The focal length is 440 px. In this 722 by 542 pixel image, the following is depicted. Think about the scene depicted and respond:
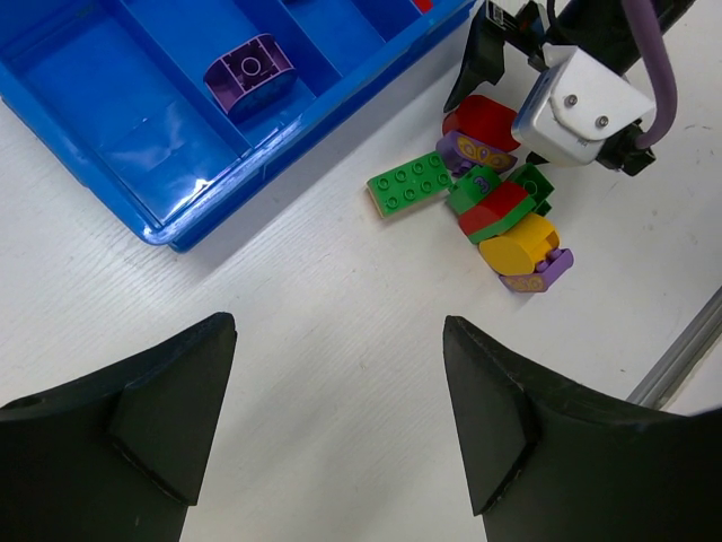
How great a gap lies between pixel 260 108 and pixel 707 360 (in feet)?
1.593

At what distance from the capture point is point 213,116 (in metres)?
0.334

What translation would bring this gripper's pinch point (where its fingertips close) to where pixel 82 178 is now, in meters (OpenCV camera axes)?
(-0.154, -0.074, 0.110)

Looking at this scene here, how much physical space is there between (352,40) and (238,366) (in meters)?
0.287

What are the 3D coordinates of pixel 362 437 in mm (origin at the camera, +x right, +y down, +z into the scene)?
(8, 132, 361)

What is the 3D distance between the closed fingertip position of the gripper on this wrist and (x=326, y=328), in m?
0.213

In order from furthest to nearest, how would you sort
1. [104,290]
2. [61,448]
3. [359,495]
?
[359,495]
[104,290]
[61,448]

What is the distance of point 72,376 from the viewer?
1.049 feet

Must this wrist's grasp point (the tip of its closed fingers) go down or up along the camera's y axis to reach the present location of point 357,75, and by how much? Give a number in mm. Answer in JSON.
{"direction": "up", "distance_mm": 148}

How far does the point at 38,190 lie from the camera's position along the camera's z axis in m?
0.323

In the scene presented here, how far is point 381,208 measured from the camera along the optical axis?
0.351 m

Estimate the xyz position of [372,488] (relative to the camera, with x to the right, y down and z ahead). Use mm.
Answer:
(17, 174, 361)

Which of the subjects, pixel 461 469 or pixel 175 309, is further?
pixel 461 469

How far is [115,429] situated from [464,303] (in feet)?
1.114

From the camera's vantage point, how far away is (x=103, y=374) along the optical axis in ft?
0.306

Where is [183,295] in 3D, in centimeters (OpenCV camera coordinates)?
(-13.0, 1.5, 33.9)

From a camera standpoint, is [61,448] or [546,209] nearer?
[61,448]

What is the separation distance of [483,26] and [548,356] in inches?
10.96

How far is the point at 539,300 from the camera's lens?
1.321 ft

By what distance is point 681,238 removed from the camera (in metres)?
0.441

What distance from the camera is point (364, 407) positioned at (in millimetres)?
363

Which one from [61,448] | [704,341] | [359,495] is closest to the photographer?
[61,448]

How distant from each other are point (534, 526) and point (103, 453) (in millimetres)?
77

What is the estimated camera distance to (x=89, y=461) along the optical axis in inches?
2.76

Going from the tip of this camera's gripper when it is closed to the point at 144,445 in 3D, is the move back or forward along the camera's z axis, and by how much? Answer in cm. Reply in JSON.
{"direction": "back", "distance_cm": 6.1}

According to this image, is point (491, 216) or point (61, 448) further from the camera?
point (491, 216)

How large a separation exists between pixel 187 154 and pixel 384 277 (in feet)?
0.603
